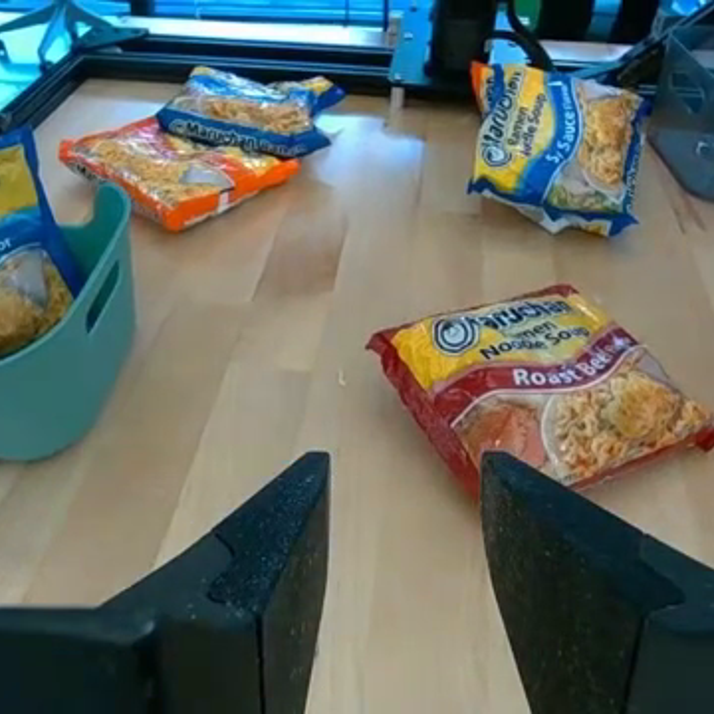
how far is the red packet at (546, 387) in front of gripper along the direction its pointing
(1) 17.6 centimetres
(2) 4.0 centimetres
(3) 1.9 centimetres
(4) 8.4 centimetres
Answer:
1
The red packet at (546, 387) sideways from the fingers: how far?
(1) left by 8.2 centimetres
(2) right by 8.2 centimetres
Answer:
2
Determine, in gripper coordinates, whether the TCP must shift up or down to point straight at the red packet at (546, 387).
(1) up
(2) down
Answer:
2
